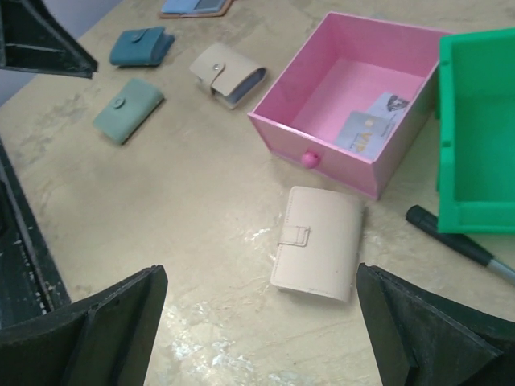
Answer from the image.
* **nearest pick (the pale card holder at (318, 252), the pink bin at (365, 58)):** the pale card holder
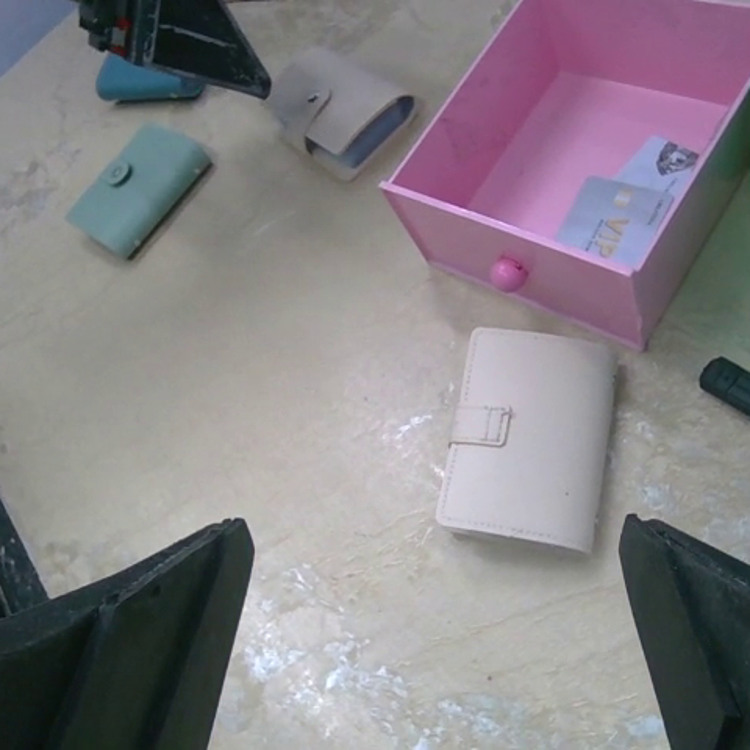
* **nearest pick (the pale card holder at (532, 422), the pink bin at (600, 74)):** the pale card holder
